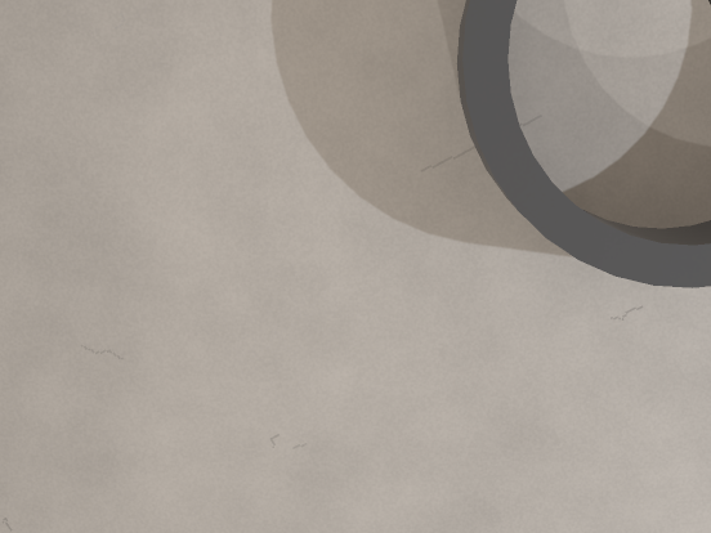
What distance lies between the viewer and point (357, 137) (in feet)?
0.687

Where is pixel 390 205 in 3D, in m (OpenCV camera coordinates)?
(0.008, -0.014, 0.212)

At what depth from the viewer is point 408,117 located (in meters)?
0.208

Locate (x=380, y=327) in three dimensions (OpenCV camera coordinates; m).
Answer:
(0.006, 0.014, 0.217)

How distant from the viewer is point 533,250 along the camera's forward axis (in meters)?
0.212

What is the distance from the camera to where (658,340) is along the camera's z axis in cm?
21.4

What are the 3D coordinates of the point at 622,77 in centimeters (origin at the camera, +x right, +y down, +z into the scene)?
(6.0, -4.2, 20.3)

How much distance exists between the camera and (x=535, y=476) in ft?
0.728

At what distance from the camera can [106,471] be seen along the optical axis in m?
0.228

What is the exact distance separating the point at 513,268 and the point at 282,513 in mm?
83

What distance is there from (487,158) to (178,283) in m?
0.080

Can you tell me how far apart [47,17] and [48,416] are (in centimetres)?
9.3

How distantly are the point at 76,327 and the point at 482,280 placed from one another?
0.097 m

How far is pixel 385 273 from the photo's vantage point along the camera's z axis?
0.705 feet

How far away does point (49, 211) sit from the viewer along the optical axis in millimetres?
217

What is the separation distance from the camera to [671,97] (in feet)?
0.668
